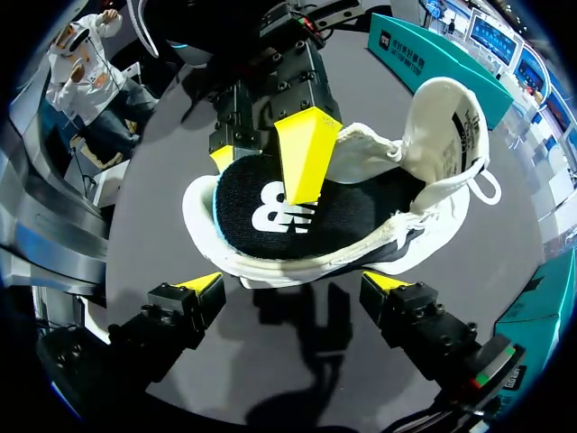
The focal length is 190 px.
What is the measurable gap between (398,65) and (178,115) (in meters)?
0.520

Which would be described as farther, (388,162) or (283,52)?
(388,162)

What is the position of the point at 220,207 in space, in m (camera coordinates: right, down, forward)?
(-0.035, 0.000, 0.089)

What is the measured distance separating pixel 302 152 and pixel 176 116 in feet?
1.245

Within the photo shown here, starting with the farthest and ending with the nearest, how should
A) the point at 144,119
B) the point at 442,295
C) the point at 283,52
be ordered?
the point at 144,119 → the point at 442,295 → the point at 283,52

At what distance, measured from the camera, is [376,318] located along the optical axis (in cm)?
8.0

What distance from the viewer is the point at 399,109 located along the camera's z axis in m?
0.283

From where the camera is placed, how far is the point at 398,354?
0.140 meters

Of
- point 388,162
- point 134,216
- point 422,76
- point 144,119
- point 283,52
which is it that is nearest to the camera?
point 283,52

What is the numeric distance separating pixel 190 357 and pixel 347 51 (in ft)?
2.410

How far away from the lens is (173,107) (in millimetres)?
328

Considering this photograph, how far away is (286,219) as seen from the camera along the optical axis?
4.42 inches

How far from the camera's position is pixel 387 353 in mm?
143

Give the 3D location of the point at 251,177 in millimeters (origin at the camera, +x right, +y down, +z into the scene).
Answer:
(-22, -16, 98)

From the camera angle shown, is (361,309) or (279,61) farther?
(361,309)

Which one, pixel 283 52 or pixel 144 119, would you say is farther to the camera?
pixel 144 119

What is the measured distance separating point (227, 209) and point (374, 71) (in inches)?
18.79

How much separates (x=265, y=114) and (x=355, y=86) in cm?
19.7

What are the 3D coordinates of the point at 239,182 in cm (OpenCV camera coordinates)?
(-2.7, -1.3, 9.4)

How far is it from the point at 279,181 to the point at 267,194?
1.1 centimetres

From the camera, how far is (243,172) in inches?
3.76

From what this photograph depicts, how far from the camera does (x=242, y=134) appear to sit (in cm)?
10.2

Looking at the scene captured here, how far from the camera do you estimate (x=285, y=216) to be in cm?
11.2
